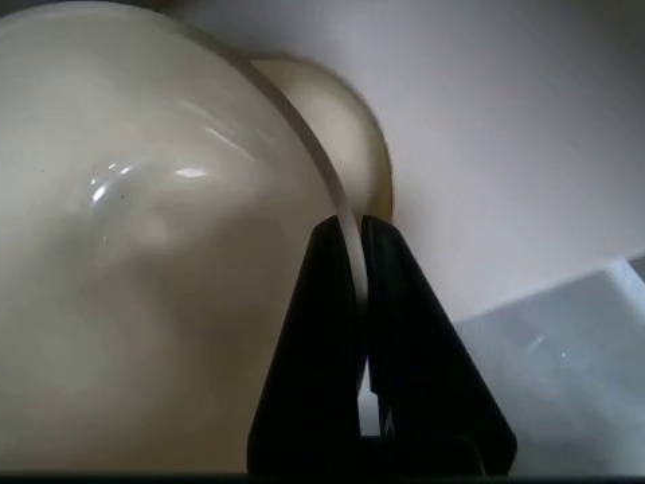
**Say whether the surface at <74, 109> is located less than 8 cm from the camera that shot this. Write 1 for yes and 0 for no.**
0

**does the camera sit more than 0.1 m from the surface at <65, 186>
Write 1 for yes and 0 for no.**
1

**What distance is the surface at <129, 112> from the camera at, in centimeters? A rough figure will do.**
Depth: 17 cm.

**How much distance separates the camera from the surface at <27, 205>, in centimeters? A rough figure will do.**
Roughly 18 cm from the viewpoint.

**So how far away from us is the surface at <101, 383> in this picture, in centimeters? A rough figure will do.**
Roughly 19 cm from the viewpoint.

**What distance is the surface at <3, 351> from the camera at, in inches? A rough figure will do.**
About 7 in from the camera.

